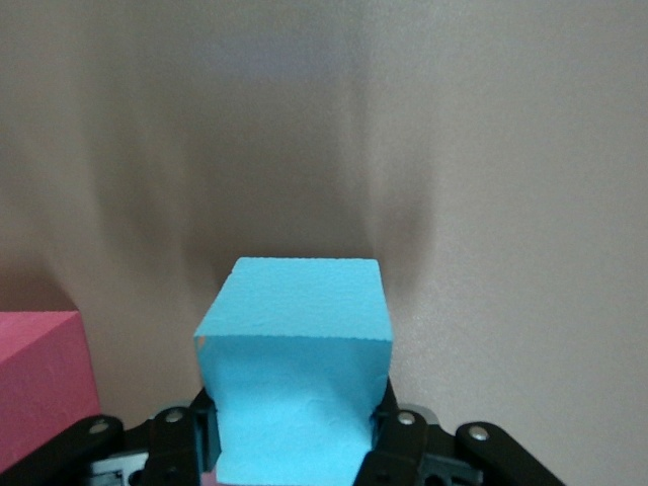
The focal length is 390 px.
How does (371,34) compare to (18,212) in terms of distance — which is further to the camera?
(18,212)

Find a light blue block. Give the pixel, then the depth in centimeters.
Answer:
(294, 354), 11.5 centimeters

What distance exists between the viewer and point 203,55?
15.5 cm

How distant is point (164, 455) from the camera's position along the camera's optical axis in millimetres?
91

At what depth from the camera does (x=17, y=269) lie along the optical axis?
18.4 cm

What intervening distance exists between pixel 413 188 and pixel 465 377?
3.67 inches

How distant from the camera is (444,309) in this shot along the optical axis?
177mm

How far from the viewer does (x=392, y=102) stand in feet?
0.512

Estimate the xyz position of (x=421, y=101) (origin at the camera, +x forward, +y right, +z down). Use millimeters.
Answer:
(155, 38, -58)

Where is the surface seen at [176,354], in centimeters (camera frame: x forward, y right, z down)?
(19.1, -7.3, 5.3)

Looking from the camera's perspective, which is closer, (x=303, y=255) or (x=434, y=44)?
(x=434, y=44)

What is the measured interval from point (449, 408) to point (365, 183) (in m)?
0.117

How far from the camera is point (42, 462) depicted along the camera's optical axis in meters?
0.094

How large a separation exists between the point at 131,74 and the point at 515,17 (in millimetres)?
152

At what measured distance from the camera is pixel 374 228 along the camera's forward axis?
0.556ft

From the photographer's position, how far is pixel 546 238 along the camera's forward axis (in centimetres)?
16.6

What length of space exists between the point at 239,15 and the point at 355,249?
0.104m
